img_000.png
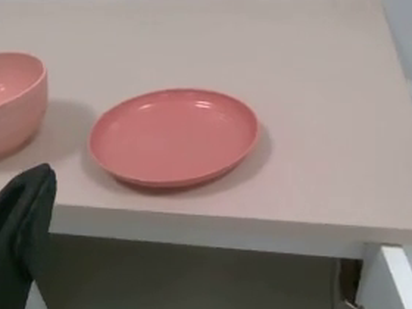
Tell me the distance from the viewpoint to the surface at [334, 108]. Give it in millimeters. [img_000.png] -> 533 mm
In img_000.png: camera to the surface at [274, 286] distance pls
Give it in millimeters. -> 774 mm
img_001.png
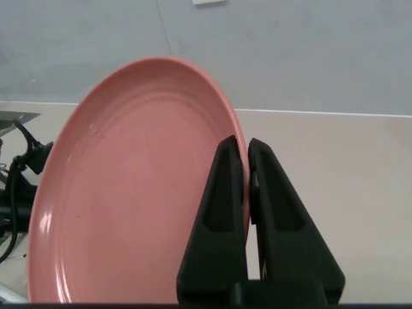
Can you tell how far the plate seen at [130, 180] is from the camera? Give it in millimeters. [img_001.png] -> 175 mm
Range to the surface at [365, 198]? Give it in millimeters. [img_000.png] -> 411 mm
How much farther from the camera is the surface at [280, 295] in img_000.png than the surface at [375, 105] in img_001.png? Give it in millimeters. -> 164 mm
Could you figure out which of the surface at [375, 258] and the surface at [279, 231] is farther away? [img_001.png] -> The surface at [375, 258]
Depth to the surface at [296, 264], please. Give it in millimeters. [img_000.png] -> 804 mm
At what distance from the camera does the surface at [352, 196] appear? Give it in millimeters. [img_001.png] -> 438 mm
